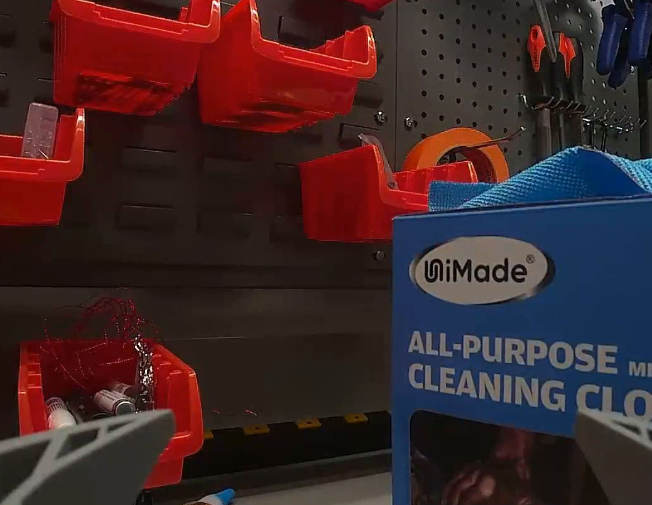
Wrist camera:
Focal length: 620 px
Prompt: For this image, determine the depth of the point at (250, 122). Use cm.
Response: 54.5 centimetres.

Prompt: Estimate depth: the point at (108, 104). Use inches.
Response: 19.2 inches.

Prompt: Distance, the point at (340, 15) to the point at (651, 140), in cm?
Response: 55.1 centimetres.

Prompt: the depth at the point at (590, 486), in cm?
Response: 17.3 centimetres.

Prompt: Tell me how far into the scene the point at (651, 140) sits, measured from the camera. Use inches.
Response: 35.0 inches.

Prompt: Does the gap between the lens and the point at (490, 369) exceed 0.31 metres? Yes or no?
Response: No.

